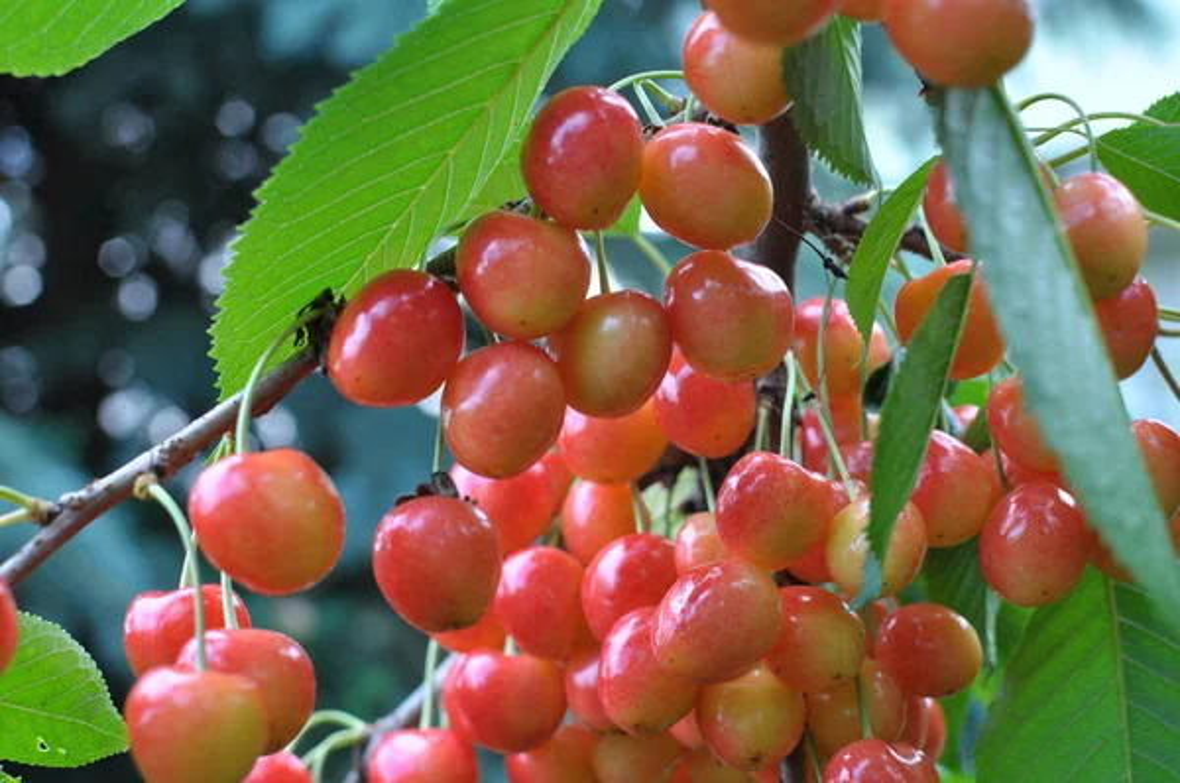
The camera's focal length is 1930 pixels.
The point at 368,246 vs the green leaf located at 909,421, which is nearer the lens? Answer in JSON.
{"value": "green leaf located at 909,421"}
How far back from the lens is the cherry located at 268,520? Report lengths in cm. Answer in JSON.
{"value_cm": 28.2}
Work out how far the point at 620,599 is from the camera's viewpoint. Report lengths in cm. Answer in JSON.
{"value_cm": 35.1}
